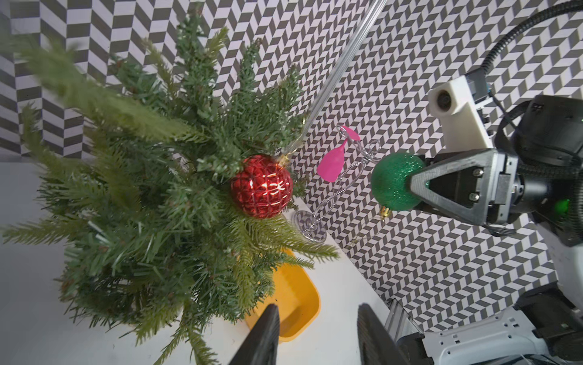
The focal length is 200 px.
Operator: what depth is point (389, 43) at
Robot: Depth: 685 mm.
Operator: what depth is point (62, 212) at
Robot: Depth: 166 mm.
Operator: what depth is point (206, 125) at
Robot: Depth: 177 mm.
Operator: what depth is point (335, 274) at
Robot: Depth: 679 mm.
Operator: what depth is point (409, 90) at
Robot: Depth: 667 mm.
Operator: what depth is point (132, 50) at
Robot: Depth: 385 mm.
